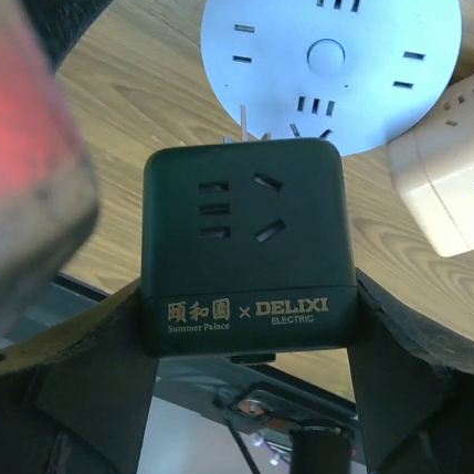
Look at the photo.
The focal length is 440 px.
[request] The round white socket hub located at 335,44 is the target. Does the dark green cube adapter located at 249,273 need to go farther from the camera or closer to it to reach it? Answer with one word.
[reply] farther
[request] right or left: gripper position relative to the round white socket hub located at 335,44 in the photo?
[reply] left
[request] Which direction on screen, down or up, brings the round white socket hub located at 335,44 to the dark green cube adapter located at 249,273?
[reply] down
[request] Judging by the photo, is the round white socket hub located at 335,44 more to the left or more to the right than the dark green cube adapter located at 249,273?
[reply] right
